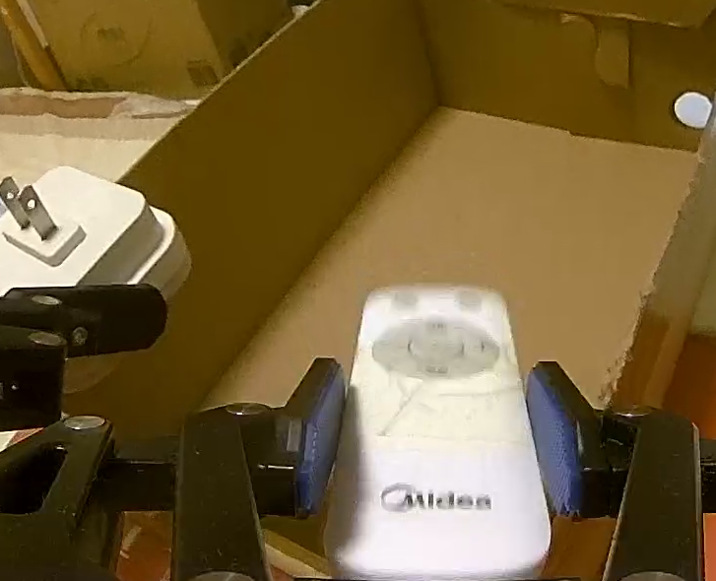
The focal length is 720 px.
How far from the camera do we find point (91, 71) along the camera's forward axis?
126.8 cm

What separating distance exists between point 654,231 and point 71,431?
0.349 meters

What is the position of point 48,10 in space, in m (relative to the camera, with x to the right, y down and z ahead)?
(-0.586, -0.496, 1.204)

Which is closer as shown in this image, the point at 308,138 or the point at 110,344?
the point at 110,344

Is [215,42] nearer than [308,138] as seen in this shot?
No

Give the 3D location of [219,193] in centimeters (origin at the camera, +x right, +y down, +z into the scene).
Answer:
(-6.7, -4.6, 34.8)

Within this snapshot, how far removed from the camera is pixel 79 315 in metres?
0.175

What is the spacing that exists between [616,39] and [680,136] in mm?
74

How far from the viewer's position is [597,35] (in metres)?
0.378

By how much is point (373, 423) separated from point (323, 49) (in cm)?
29.5

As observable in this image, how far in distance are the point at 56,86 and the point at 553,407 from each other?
4.710ft

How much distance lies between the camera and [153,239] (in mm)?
214

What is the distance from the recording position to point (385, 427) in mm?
129

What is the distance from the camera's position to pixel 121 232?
205 mm

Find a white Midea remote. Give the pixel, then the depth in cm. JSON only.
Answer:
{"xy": [439, 408], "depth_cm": 13.2}

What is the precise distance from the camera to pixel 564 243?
38.8 cm

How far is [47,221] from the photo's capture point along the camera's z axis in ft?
0.683

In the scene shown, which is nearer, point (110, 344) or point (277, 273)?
point (110, 344)
